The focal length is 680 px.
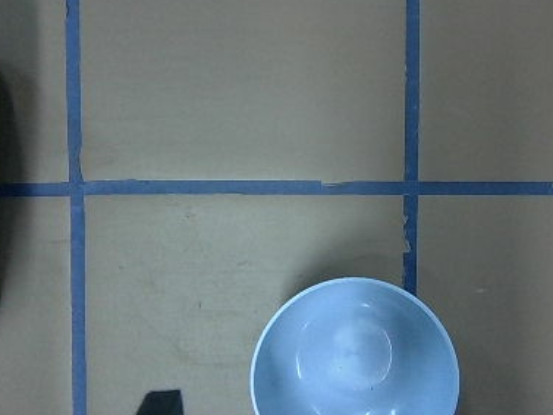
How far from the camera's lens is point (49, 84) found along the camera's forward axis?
0.50 m

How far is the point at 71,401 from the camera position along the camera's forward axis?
1.726 ft

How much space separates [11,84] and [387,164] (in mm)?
276

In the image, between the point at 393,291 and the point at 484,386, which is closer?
the point at 393,291

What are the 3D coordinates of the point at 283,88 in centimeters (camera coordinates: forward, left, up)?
(47.9, -0.5, 8.5)

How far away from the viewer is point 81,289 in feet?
1.69

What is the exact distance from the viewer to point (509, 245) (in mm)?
479

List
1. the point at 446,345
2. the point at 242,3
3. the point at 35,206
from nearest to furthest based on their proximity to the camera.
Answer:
the point at 446,345
the point at 242,3
the point at 35,206

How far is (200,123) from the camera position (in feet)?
1.60

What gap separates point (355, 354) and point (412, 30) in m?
0.24

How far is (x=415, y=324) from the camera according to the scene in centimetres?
47.1

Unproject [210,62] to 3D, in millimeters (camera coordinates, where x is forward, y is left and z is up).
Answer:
(482, 47, 103)

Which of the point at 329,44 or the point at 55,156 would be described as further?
the point at 55,156

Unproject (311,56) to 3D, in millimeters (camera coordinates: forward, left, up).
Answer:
(474, -25, 107)

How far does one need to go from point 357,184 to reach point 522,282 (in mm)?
139

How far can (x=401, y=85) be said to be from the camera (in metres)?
0.47

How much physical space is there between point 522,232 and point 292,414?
8.14 inches

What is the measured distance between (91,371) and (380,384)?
0.693 feet

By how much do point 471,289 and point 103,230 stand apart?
270 millimetres

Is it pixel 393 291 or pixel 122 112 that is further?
pixel 122 112

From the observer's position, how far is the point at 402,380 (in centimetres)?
48.8

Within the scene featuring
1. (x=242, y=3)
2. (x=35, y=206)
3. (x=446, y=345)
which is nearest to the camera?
(x=446, y=345)

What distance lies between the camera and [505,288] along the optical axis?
1.588 ft
